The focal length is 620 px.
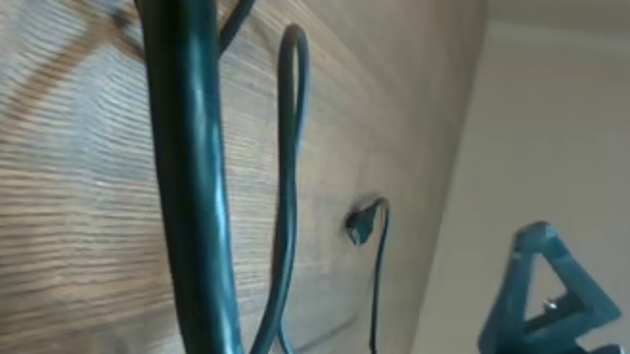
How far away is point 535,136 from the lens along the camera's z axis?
3.323 feet

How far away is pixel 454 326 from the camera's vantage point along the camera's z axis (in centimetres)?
102.0

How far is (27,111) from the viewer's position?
16.0 centimetres

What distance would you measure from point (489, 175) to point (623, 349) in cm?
31.4

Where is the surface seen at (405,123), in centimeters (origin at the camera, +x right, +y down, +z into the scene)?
(8.4, -5.1, 61.4)

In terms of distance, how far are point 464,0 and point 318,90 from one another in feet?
1.594

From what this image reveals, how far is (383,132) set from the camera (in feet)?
1.793

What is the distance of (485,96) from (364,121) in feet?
2.007

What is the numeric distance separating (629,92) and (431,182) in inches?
14.12

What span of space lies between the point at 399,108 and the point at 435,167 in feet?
0.937

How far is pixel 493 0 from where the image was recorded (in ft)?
3.136

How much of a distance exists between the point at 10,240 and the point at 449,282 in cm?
92.7

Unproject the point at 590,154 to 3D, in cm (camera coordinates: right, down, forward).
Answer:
(41.0, -3.4, 99.0)

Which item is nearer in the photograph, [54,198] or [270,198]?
[54,198]

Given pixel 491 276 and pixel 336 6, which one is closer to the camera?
pixel 336 6

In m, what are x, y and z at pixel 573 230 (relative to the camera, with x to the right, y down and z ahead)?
(0.385, 0.081, 0.985)

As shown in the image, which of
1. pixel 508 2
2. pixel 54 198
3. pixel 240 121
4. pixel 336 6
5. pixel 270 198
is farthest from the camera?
pixel 508 2

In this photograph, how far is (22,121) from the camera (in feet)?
0.524

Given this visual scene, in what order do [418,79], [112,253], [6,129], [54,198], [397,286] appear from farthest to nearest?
[397,286] > [418,79] > [112,253] > [54,198] > [6,129]

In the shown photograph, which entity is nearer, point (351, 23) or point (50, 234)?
point (50, 234)

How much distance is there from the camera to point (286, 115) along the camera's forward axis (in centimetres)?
31.0

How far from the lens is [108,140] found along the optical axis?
0.644 feet

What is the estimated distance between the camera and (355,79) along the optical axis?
17.17 inches
